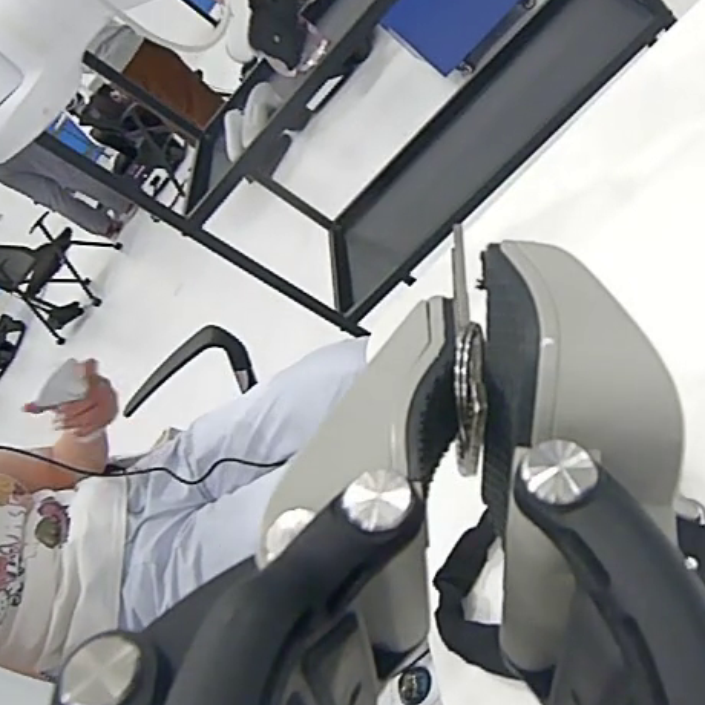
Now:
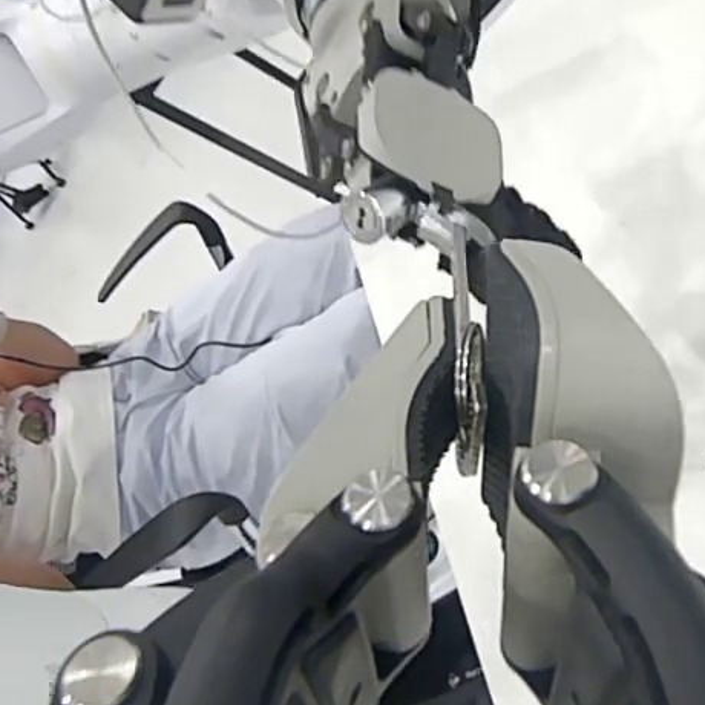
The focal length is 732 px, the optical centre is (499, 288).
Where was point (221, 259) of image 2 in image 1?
[245, 383]
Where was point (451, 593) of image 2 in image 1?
out of view
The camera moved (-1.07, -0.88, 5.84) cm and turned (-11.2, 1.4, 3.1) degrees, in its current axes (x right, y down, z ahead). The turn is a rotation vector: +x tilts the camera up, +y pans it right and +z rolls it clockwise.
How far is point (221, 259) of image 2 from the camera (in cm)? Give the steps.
In image 1: (245, 383)
Lens distortion: small
Without the rotation = (245, 383) rotated by (11.2, -1.4, -3.1) degrees = (229, 254)
Disparity in x = 229 - 221 = 8 px, too small to triangulate
Estimated depth ≈ 117.4 cm
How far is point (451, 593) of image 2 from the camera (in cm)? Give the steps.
In image 1: out of view, so can't triangulate
Estimated depth ≈ 86.8 cm
